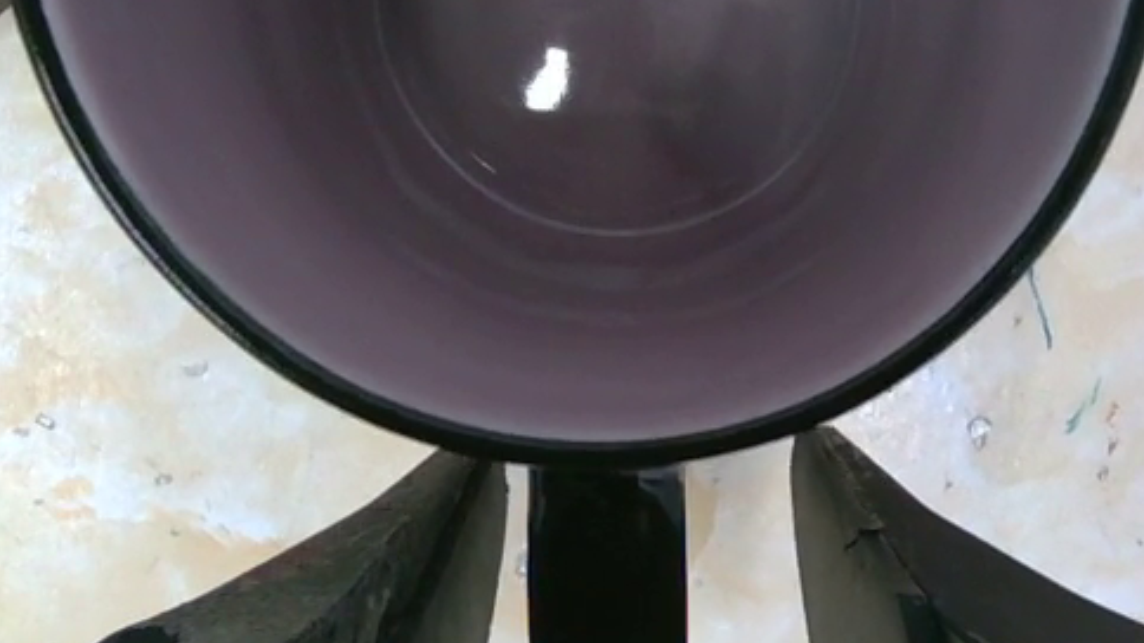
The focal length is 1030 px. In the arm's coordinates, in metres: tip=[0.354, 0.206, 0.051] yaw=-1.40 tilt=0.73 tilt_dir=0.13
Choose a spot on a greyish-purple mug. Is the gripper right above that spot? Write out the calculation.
Greyish-purple mug: at (587, 46)
Spot straight below the gripper: (654, 442)
Gap right in the picture ≈ -0.010 m
Gap up in the picture ≈ 0.059 m
Picture right, in the arm's axes = (cos(yaw), sin(yaw)) = (cos(-1.40), sin(-1.40)) = (0.170, -0.985)
Picture up, in the arm's axes = (-sin(yaw), cos(yaw)) = (0.985, 0.170)
Move = gap right * picture right + gap up * picture up = -0.010 * (0.170, -0.985) + 0.059 * (0.985, 0.170) = (0.056, 0.020) m
New position = tip + move = (0.354, 0.206) + (0.056, 0.020) = (0.410, 0.226) m
Length of the move = sqrt(0.056^2 + 0.020^2) = 0.059 m
Lined up (within 0.02 m)? 0.059 >= 0.02, so no
